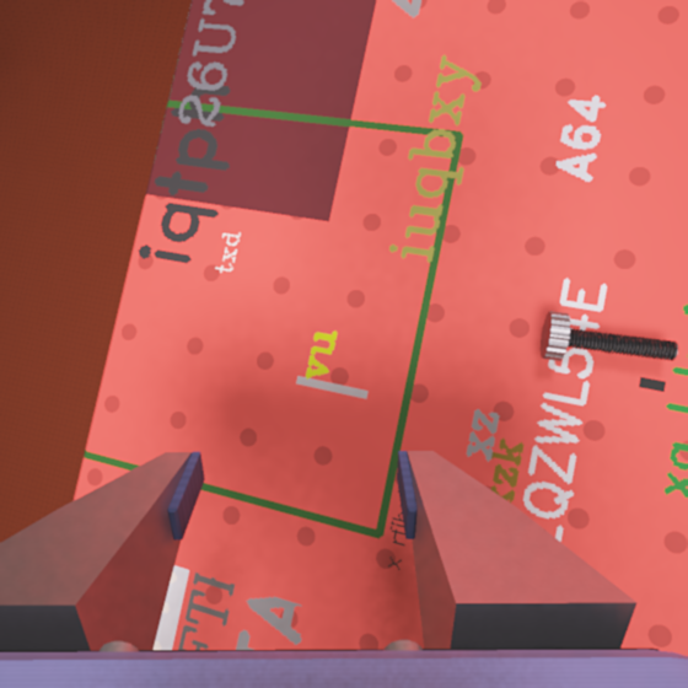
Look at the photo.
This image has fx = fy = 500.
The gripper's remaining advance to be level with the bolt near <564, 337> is 3.6 cm.
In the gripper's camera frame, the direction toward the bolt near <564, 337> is up.
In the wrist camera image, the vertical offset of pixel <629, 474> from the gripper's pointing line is 2.4 cm down.
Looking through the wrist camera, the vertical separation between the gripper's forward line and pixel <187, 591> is 7.4 cm down.
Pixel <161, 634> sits 10.3 cm from the gripper's fingertips.
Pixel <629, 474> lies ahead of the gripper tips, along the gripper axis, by 2.5 cm.
